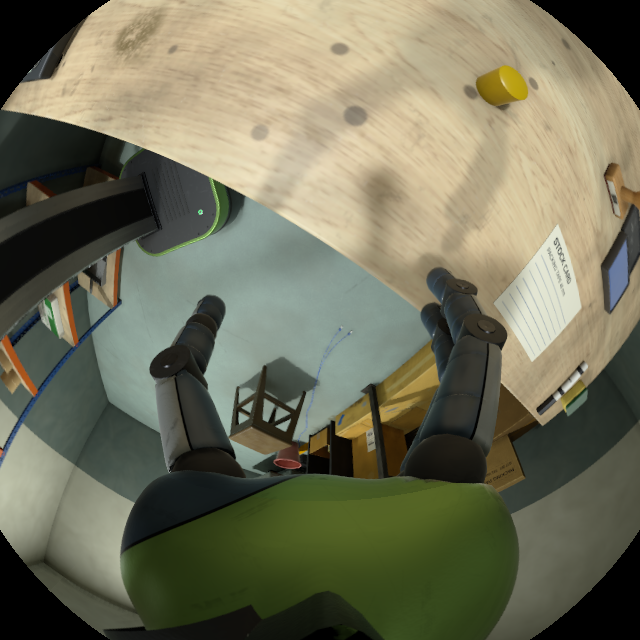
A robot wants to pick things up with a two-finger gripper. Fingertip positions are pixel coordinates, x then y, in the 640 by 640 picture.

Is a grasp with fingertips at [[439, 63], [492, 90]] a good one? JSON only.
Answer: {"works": false, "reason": "finger_hits_object"}

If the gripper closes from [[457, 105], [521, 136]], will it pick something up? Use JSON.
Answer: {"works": false, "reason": "misses"}

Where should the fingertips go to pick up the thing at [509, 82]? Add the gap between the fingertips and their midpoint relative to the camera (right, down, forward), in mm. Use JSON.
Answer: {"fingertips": [[474, 60], [511, 118]], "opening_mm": 47, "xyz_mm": [115, -152, 63]}

